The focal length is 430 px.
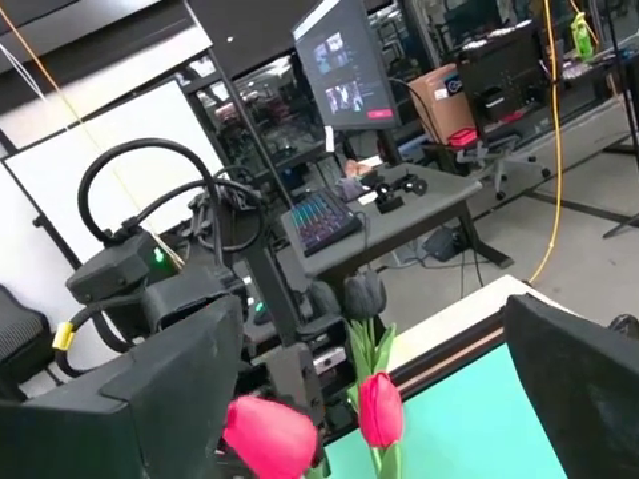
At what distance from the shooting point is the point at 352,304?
408 mm

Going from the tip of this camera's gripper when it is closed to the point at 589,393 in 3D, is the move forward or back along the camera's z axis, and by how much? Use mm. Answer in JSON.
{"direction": "back", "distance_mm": 35}

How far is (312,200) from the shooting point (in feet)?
4.597

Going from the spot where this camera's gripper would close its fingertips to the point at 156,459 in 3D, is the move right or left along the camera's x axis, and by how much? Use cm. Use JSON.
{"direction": "left", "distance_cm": 4.1}

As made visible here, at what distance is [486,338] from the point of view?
2.323 ft

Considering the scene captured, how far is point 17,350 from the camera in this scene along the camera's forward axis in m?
2.947

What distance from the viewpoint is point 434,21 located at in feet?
10.906

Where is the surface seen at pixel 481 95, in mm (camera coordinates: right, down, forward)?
(824, -735, 2151)

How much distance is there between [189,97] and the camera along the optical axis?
3003 millimetres

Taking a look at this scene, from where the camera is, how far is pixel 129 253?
299 millimetres

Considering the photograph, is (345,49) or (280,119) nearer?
(345,49)

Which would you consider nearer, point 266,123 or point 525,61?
point 525,61

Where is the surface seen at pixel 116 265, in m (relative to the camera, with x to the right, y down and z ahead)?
(-0.132, 0.017, 0.288)

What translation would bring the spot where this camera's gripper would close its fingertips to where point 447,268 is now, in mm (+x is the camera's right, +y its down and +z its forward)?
(792, 161, 2569)

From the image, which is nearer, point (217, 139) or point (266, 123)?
point (217, 139)

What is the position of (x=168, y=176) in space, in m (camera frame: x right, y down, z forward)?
(-1.022, -0.430, 2.987)

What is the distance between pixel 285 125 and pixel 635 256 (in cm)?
254.9

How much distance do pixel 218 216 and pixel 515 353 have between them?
0.424 metres

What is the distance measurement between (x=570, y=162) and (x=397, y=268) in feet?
5.178

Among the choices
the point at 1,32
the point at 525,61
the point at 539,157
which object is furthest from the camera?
the point at 539,157

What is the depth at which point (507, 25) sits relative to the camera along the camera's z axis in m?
2.089

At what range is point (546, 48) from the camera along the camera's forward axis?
2079 millimetres

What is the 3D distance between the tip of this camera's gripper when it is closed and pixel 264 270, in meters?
0.482

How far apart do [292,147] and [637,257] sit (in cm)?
249.1

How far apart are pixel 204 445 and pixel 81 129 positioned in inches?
125.81

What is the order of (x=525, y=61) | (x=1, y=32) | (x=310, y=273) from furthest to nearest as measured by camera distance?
1. (x=1, y=32)
2. (x=525, y=61)
3. (x=310, y=273)

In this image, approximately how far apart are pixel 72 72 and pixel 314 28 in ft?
8.423
